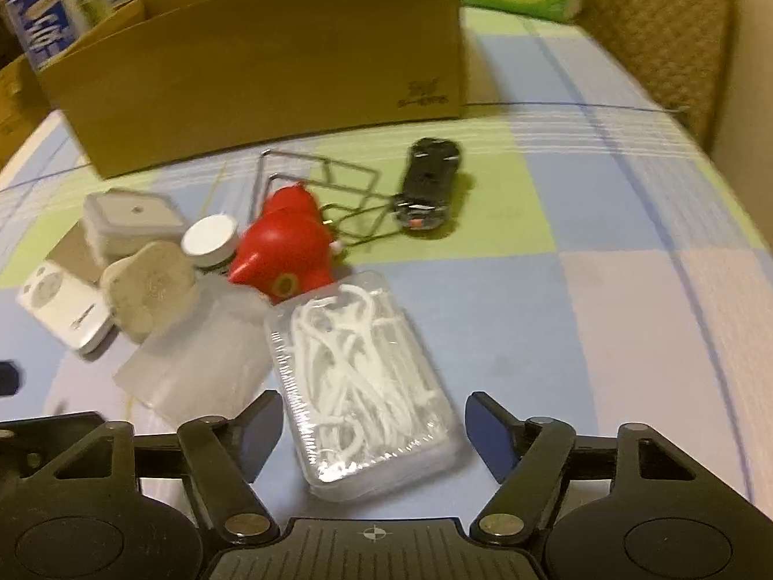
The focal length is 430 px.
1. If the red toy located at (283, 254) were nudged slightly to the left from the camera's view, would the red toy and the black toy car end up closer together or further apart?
Further apart.
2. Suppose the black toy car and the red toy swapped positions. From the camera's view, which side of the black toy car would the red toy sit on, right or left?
Right.
